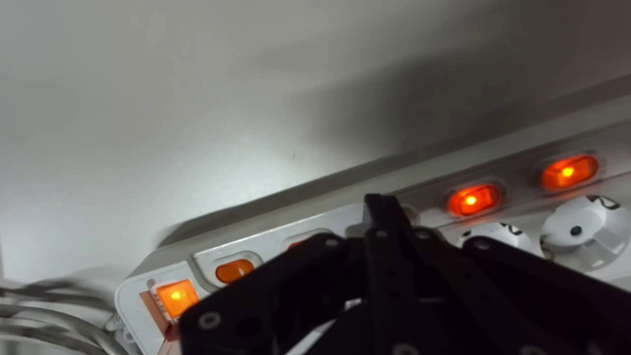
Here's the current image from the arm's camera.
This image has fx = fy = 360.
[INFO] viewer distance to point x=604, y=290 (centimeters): 9.9
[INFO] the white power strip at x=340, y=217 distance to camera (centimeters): 18.0
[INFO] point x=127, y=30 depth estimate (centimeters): 19.4
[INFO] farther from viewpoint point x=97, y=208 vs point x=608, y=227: point x=97, y=208
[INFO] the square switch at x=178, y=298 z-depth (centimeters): 20.0
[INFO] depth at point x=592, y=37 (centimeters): 17.7
